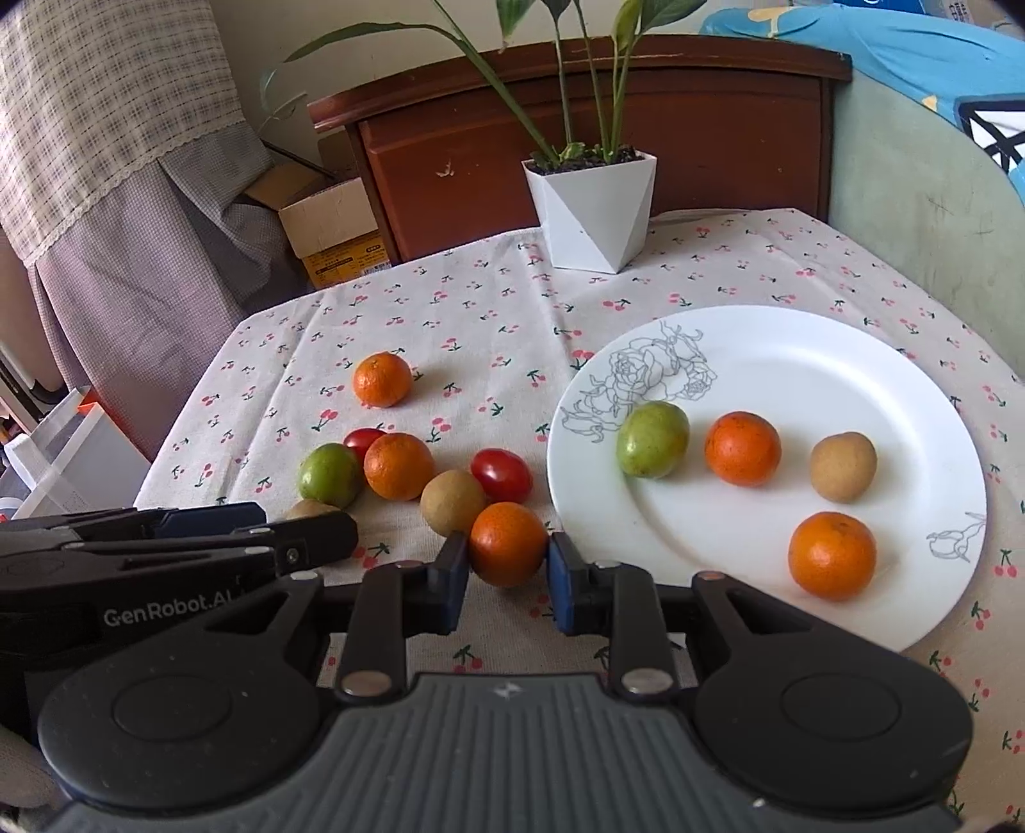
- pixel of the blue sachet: Not in frame.
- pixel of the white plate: column 801, row 346
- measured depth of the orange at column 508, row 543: 136 mm.
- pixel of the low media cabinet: No low media cabinet in this image.
